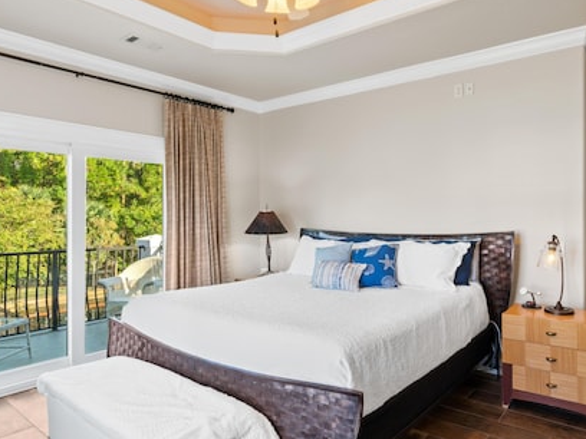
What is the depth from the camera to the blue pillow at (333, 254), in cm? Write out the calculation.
Edges: (314, 253), (351, 252)
Actual size across the line of sight ≈ 30.6 cm
Apparent size = √((351 - 314)² + (253 - 252)²) = 37 px
Focal length ≈ 430 px
Distance = focal length × actual size / apparent size = 430 × 30.6 / 37 = 355.6 cm
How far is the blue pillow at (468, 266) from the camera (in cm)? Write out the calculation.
Edges: (471, 241), (464, 286)
Actual size across the line of sight ≈ 35.7 cm
Apparent size = √((471 - 464)² + (286 - 241)²) = 46 px
Distance = focal length × actual size / apparent size = 430 × 35.7 / 46 = 333.7 cm
